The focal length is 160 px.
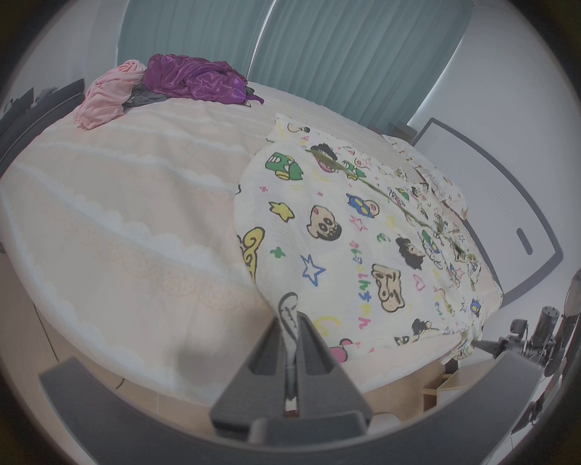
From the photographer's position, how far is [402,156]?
2.642 ft

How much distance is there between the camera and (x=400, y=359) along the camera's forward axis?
0.09 metres

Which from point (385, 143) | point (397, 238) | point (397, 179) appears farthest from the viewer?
point (385, 143)

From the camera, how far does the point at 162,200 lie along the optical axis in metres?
0.10

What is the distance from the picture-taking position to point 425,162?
68.1cm

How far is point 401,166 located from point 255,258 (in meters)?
0.78

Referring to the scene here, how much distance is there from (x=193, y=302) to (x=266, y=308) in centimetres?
4.3

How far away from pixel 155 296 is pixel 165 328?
1.9 cm

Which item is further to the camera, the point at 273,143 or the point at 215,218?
the point at 273,143

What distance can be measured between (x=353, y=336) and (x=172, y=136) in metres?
0.30

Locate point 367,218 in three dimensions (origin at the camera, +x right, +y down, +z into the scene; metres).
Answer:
(0.099, -0.018, 0.185)

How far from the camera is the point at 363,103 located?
1.15 meters

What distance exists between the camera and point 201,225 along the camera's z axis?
10.5cm

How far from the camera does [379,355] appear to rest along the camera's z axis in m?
0.09

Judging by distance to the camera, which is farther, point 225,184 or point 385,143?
point 385,143

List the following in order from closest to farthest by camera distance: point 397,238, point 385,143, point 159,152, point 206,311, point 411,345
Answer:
point 206,311
point 411,345
point 159,152
point 397,238
point 385,143

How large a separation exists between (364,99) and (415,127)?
1.901 feet

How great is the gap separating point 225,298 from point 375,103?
6.297 feet

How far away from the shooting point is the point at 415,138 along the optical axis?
1.08 m

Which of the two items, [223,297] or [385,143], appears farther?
[385,143]

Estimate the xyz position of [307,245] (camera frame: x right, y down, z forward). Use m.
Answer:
(0.014, 0.010, 0.119)

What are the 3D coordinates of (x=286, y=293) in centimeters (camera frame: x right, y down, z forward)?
(-0.2, 3.3, 8.3)

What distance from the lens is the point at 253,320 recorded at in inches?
3.27
